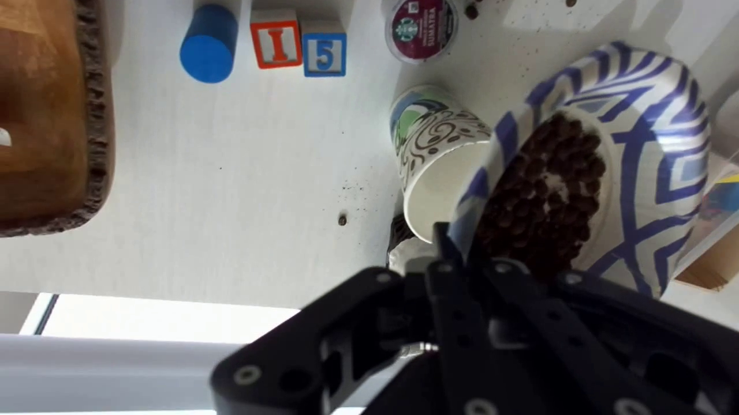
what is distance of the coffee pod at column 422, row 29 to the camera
27.4 centimetres
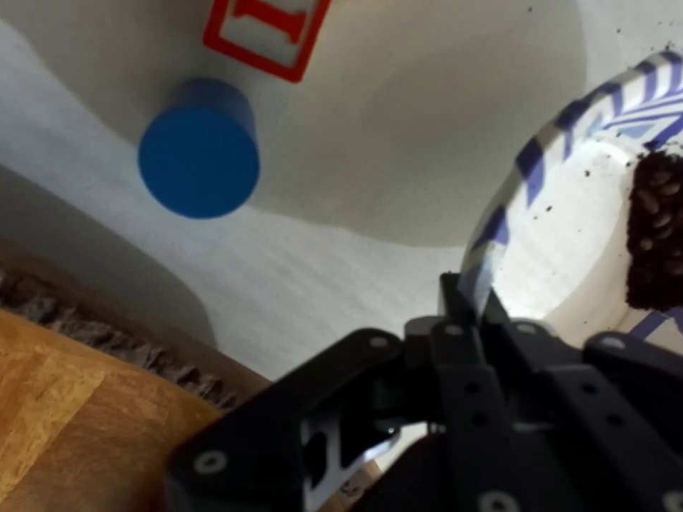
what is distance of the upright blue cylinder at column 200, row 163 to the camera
13.7 centimetres
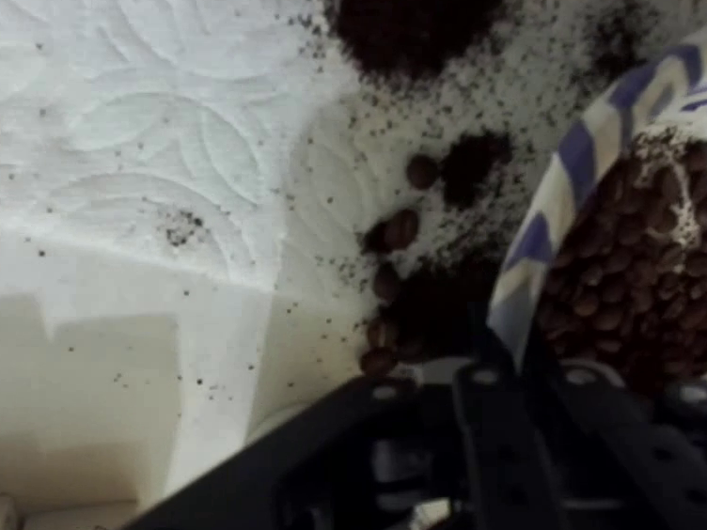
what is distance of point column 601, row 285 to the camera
17.5 centimetres
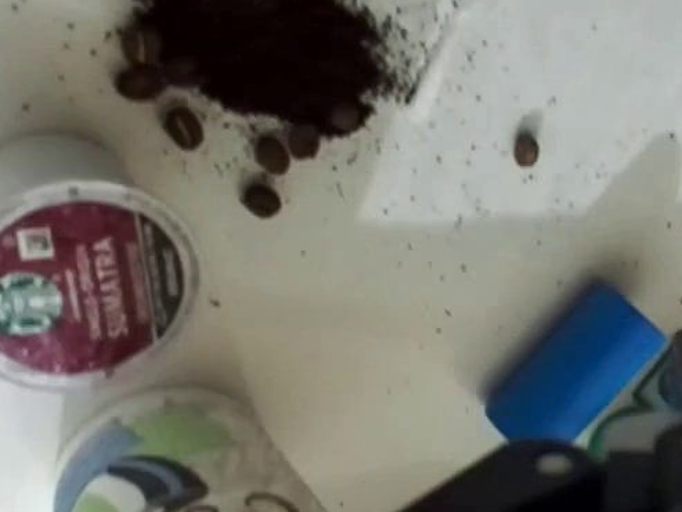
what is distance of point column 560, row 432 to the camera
32.3 centimetres
